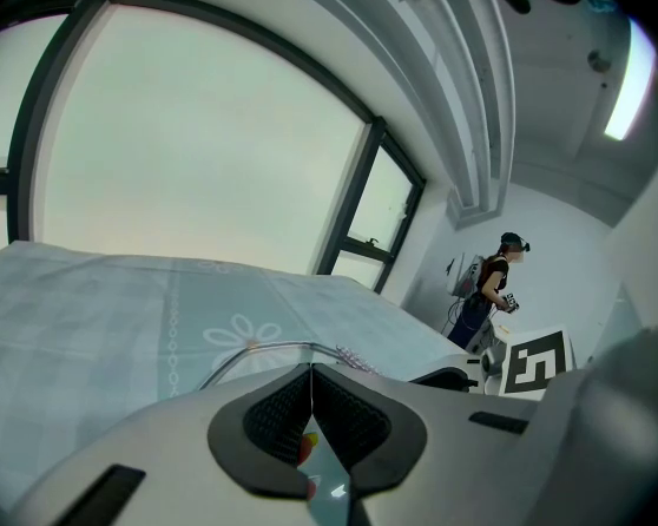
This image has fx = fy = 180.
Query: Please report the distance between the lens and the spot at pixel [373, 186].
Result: 131.0 centimetres
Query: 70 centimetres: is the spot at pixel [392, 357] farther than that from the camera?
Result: No
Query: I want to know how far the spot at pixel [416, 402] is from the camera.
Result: 5.6 centimetres
